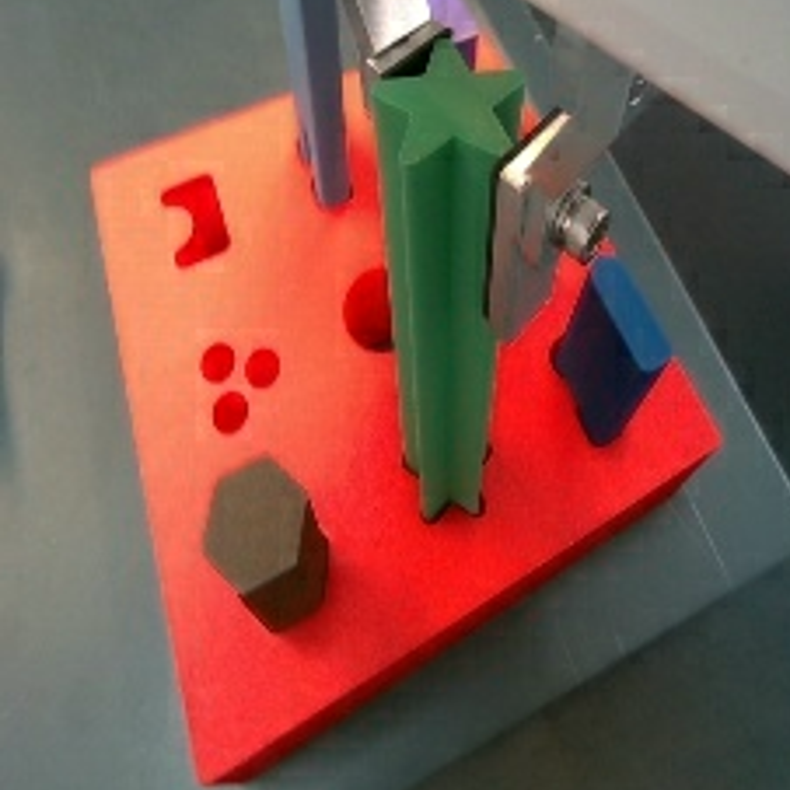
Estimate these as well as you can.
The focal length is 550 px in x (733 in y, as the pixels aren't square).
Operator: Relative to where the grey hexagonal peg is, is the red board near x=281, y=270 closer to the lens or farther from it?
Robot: farther
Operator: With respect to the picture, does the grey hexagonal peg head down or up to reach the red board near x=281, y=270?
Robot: up
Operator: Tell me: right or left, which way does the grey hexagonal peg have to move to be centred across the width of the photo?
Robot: right
